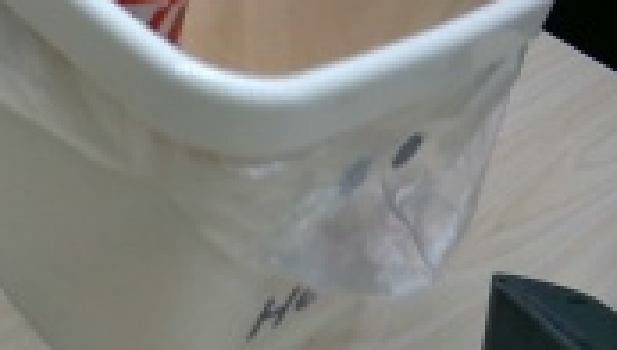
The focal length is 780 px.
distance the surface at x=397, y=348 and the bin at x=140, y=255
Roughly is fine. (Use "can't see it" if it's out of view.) 148 mm.
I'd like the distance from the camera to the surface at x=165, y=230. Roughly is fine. 202 mm.
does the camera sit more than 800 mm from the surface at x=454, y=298 No.
